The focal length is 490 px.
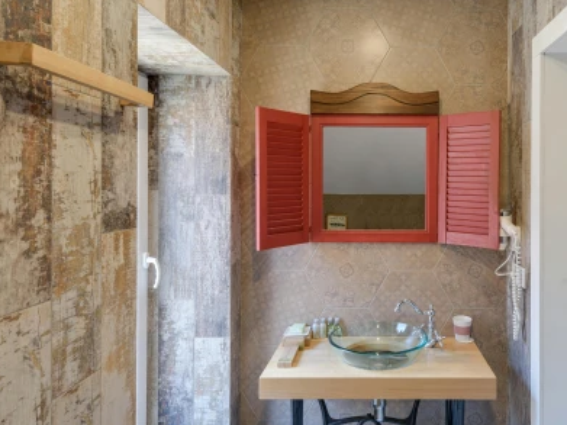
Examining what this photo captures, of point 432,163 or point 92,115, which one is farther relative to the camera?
point 432,163

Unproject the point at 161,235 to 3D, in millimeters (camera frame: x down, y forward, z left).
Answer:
(100, 2372, 525)

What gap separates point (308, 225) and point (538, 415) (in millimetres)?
1314

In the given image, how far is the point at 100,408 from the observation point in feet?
4.34

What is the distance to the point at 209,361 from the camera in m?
2.34

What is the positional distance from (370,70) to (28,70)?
1.73 meters

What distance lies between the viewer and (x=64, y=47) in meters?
1.14

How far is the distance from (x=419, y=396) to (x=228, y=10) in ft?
6.19

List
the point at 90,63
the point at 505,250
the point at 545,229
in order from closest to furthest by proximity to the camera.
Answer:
the point at 90,63
the point at 545,229
the point at 505,250

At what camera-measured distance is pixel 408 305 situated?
2.43 metres

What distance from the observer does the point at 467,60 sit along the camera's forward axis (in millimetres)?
2330

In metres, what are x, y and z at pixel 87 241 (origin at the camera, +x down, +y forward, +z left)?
(0.06, 1.24, 0.43)

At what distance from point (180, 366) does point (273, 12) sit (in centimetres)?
176

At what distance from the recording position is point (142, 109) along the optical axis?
2.31m

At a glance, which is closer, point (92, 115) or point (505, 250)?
point (92, 115)

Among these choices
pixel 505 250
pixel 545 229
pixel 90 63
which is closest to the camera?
pixel 90 63

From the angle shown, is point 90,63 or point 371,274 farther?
point 371,274

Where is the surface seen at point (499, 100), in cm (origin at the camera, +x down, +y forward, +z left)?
(-58, 232, -112)

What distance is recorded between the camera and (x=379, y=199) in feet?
7.93

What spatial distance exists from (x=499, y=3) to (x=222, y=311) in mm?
2033

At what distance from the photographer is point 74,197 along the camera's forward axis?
1.19 meters

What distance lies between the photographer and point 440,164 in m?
2.33

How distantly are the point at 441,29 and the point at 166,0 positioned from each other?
1.39 meters
